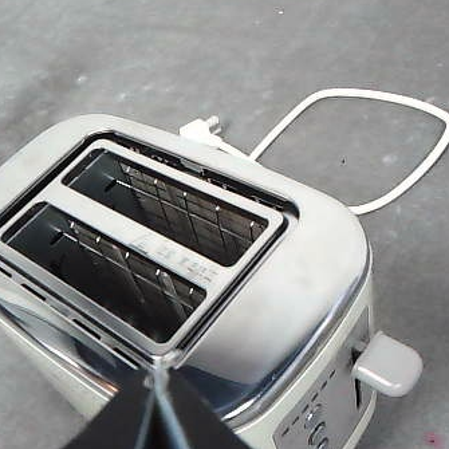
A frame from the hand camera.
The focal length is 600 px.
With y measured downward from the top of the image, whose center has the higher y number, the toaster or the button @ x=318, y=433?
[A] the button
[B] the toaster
A

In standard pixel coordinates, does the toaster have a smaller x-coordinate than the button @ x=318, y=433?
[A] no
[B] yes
B

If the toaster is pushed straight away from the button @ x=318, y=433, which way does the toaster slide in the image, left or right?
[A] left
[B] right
A

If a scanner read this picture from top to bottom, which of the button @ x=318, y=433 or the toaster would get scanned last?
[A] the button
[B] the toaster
A

